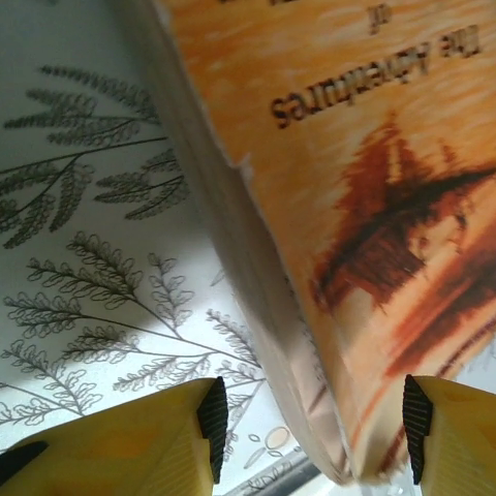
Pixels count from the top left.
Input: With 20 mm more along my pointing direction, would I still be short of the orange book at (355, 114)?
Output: Yes.
